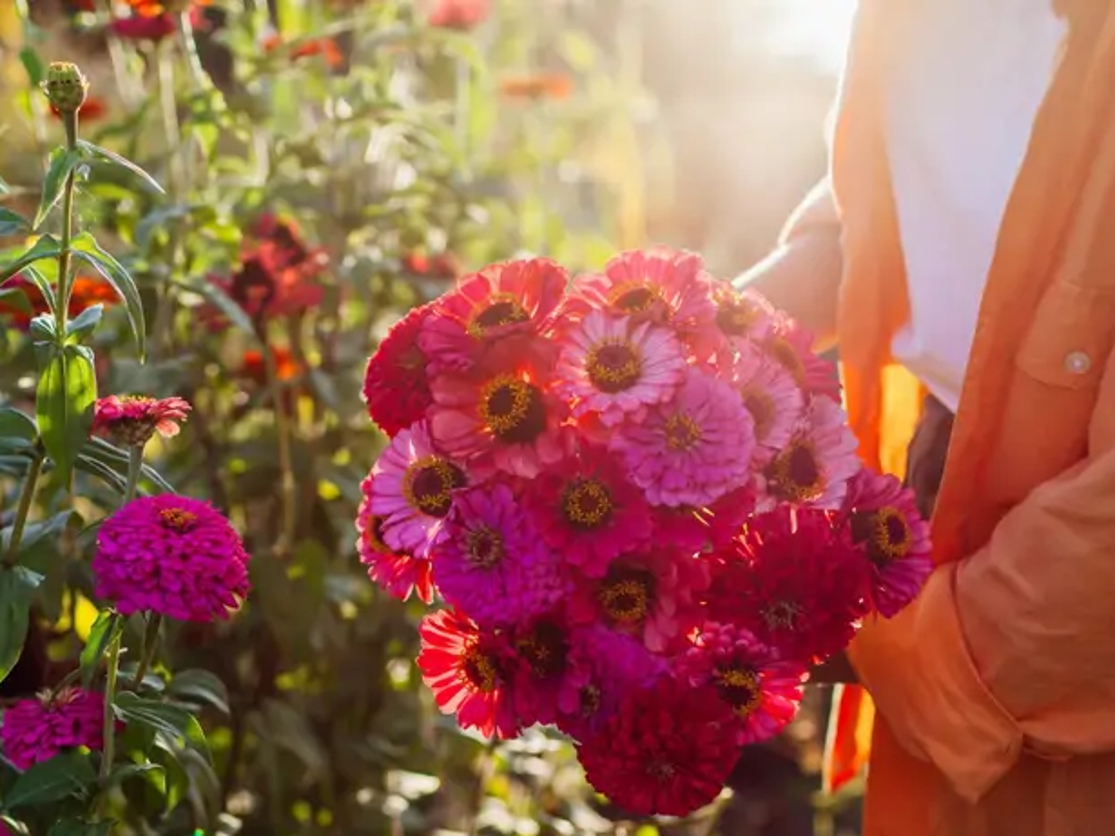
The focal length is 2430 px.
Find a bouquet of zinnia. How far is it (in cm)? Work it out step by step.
Location: (626, 515)
Opposite edges: (408, 314), (800, 684)
Apparent span = sqrt((800 - 408)^2 + (684 - 314)^2) = 539 px
True span ≈ 26.1 cm
Distance from the camera = focal length * true span / apparent span = 2430 * 26.1 / 539 = 117.7 cm
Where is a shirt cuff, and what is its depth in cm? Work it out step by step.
Location: (938, 690)
Opposite edges: (898, 613), (988, 789)
Apparent span = sqrt((988 - 898)^2 + (789 - 613)^2) = 198 px
True span ≈ 11.3 cm
Distance from the camera = focal length * true span / apparent span = 2430 * 11.3 / 198 = 138.7 cm
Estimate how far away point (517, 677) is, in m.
1.18
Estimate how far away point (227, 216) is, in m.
1.81
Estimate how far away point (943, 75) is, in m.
1.47
